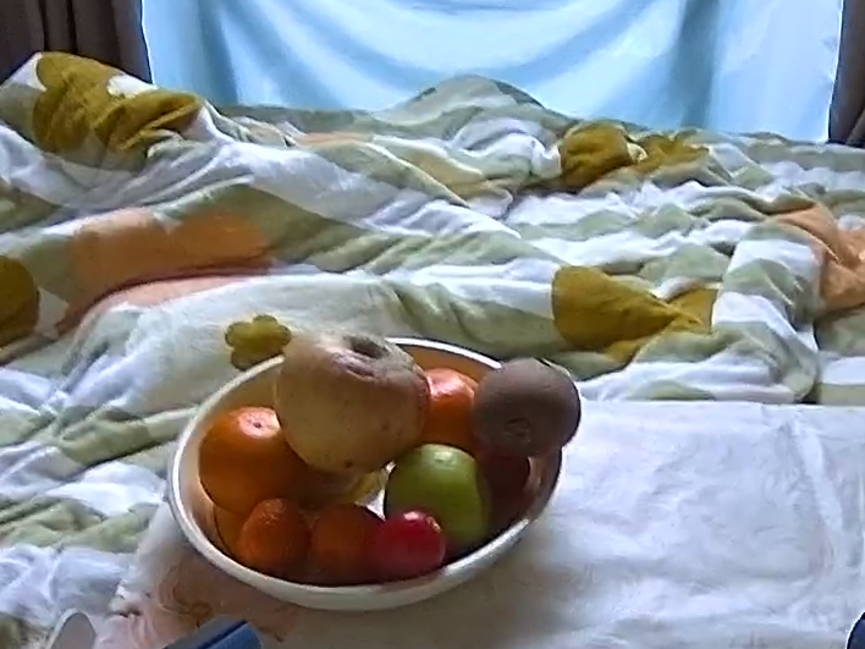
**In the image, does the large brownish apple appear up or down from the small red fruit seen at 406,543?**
up

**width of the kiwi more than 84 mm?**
no

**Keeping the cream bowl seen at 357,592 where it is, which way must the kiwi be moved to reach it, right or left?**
left

